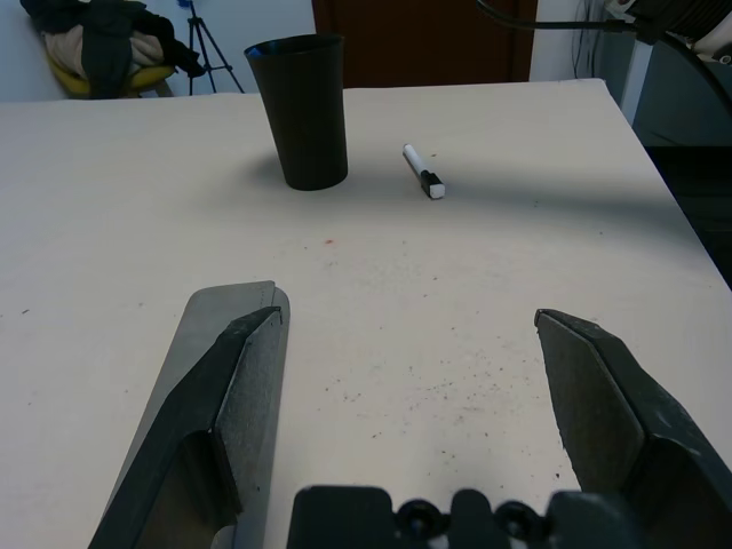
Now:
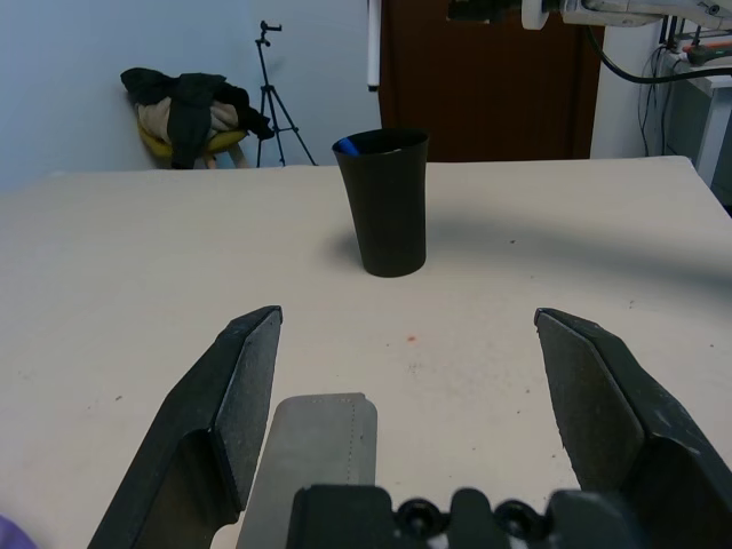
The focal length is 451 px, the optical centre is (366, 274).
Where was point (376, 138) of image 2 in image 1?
[293, 42]
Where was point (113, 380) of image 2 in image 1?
[20, 296]
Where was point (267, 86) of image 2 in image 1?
[194, 18]
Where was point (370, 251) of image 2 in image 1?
[289, 162]
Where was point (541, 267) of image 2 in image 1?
[459, 174]
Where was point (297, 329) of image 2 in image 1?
[216, 239]
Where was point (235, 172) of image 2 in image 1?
[157, 100]
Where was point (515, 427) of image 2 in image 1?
[421, 307]
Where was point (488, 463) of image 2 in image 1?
[394, 338]
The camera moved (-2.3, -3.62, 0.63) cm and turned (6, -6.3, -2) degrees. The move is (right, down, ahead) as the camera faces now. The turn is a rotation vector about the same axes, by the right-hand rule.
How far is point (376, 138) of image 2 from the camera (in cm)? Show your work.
Match in image 1: (293, 42)
Lens distortion: small
Corrected for the turn = (293, 42) rotated by (-6, 6.3, 2) degrees = (352, 100)
Shift in y = 100 − 138 = -38 px
Pixels from centre = 100 − 274 = -174 px
Depth = (focal length × move down − pixels from centre × move ahead) ÷ shift = (451 × (-3.62) − (-174) × 0.63) ÷ (-38) = (-1632.62 − (-109.62)) ÷ (-38) = -1523 ÷ (-38) = 40.1 cm
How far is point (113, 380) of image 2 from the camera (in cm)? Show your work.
Match in image 1: (20, 296)
Lens distortion: small
Corrected for the turn = (20, 296) rotated by (-6, 6.3, 2) degrees = (89, 330)
Shift in y = 330 − 380 = -50 px
Pixels from centre = 330 − 274 = 56 px
Depth = (focal length × move down − pixels from centre × move ahead) ÷ shift = (451 × (-3.62) − 56 × 0.63) ÷ (-50) = (-1632.62 − 35.28) ÷ (-50) = -1667.9 ÷ (-50) = 33.4 cm
